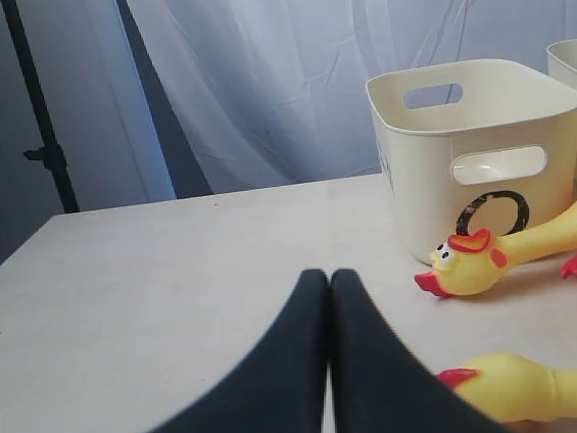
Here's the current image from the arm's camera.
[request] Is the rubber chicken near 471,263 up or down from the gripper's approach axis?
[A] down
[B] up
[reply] [A]
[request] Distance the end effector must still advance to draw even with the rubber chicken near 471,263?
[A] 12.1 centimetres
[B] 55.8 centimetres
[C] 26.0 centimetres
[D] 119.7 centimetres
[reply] [C]
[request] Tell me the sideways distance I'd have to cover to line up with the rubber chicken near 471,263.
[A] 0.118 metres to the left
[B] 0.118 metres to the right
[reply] [B]
